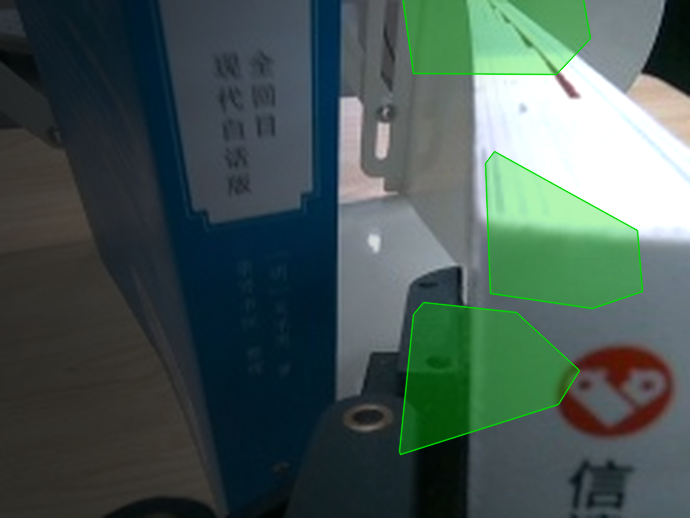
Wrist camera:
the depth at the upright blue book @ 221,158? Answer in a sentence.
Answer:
It's roughly 97 millimetres from the lens.
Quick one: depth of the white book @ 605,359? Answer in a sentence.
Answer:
It's about 44 millimetres away.
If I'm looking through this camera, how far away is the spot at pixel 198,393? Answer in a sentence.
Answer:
I'd say 131 millimetres.
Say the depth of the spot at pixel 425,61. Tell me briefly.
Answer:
Maybe 280 millimetres.
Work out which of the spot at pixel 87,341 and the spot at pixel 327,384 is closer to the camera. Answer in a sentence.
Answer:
The closer one is the spot at pixel 327,384.
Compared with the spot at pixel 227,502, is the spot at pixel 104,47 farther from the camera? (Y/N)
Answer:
N
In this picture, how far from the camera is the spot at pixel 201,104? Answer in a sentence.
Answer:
I'd say 92 millimetres.
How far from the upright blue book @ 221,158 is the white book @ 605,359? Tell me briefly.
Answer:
Around 69 millimetres, point to point.
